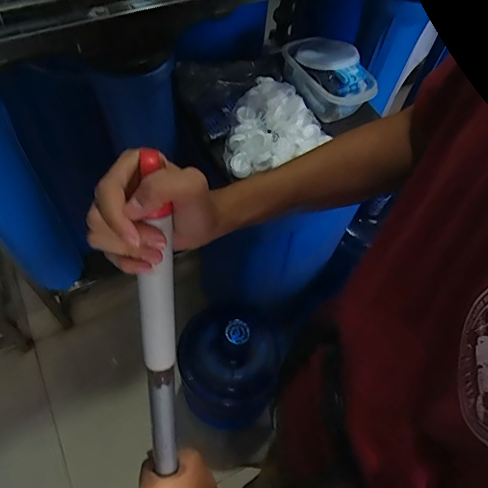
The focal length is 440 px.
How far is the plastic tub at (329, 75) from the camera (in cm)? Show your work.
Endpoints: (295, 40), (353, 114)
Real size ≈ 16.9 cm
Apparent size = √((353 − 295)² + (114 − 40)²) = 94 px
Depth = focal length × real size / apparent size = 440 × 16.9 / 94 = 79.1 cm
